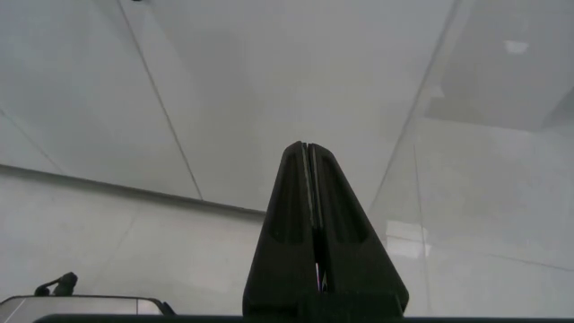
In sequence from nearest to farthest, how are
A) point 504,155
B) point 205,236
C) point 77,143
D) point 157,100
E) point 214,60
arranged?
point 214,60 → point 157,100 → point 77,143 → point 205,236 → point 504,155

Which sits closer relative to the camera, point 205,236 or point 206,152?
point 206,152

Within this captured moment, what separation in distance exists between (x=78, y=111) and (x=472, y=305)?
90.2 centimetres

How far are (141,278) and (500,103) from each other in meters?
1.216

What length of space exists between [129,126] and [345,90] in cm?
41.0

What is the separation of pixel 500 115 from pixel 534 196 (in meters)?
0.308

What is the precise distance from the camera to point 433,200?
2.666ft

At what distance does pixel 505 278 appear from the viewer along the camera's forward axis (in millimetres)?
674

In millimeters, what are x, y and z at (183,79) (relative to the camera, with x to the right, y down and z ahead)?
(-150, -120, 433)

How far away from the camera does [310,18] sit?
0.328 m

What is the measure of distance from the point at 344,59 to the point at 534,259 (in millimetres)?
727

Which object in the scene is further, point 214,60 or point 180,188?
point 180,188

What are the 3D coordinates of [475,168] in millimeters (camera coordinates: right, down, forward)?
(576, 22, 884)

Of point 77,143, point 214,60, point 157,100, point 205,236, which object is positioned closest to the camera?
point 214,60

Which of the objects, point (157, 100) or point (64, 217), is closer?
point (157, 100)

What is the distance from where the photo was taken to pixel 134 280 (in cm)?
68.3

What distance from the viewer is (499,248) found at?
72.3 cm

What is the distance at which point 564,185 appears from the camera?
0.859 m

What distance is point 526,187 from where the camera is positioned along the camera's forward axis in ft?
2.745

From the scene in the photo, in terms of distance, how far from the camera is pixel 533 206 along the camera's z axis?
2.615 feet

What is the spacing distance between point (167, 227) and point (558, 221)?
1032 millimetres

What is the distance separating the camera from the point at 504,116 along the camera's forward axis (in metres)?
0.986

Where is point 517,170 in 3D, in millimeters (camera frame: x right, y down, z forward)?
(705, 28, 883)
